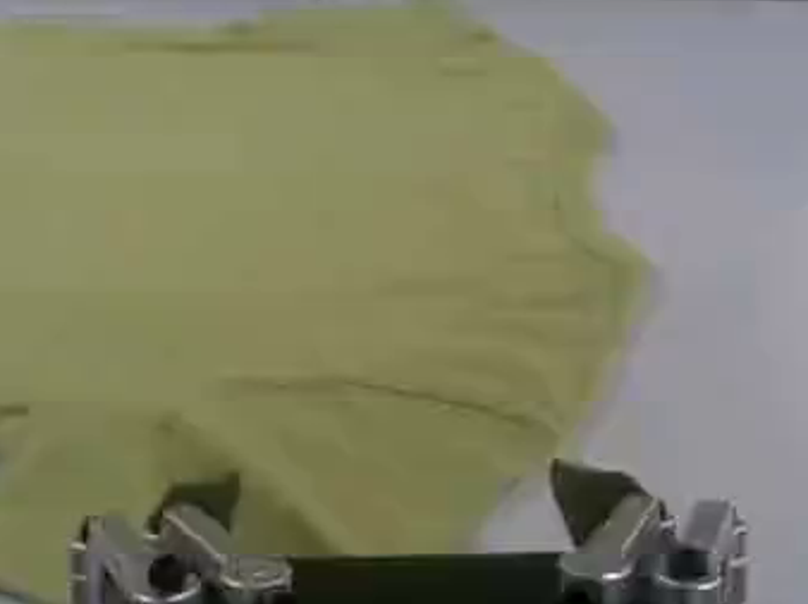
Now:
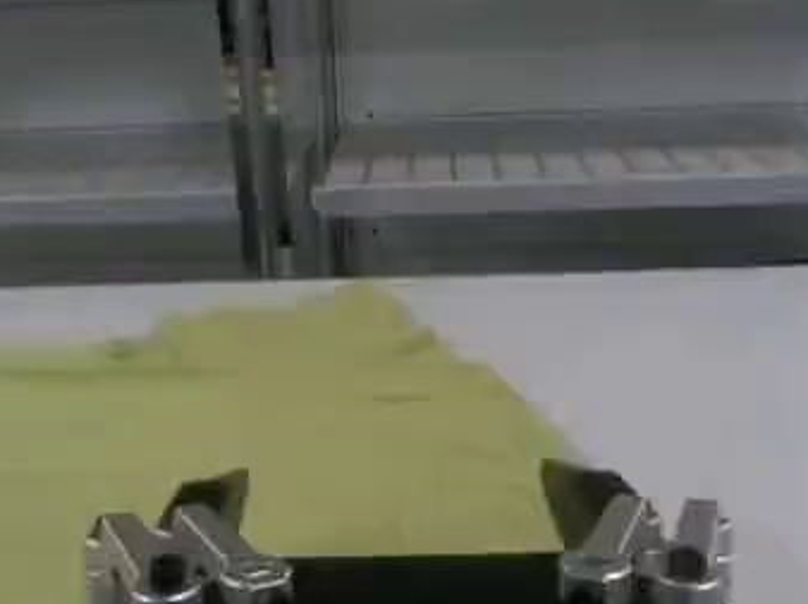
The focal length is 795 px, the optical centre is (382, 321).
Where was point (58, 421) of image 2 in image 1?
[200, 79]
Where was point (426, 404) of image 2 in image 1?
[490, 80]
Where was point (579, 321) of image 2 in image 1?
[618, 32]
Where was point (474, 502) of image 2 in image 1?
[526, 139]
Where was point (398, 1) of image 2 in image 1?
out of view
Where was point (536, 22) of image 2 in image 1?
out of view
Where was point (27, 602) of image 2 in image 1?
[211, 179]
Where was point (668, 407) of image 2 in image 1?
[682, 91]
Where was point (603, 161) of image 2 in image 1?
out of view
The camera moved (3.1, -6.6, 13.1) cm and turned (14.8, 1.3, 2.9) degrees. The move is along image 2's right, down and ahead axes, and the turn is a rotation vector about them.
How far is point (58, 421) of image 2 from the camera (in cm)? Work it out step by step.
Same point in image 1: (200, 79)
Lens distortion: small
With the camera's turn undone = (200, 79) rotated by (-14.8, -1.3, -2.9) degrees = (182, 300)
Shift in x = 182 - 58 = 124 px
Pixels from centre = 182 - 382 = -200 px
Depth = (focal length · move right - pixels from centre · move ahead) / shift = (795 · 3.1 - (-200) · 13.1) / 124 = (2464.5 - (-2620)) / 124 = 5084.5 / 124 = 41.0 cm
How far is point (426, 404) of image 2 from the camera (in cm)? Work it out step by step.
Same point in image 1: (490, 80)
Lens distortion: small
With the camera's turn undone = (490, 80) rotated by (-14.8, -1.3, -2.9) degrees = (461, 288)
Shift in y = 288 - 404 = -116 px
Pixels from centre = 288 - 321 = -33 px
Depth = (focal length · move down - pixels from centre · move ahead) / shift = (795 · (-6.6) - (-33) · 13.1) / (-116) = (-5247 - (-432.3)) / (-116) = -4814.7 / (-116) = 41.5 cm
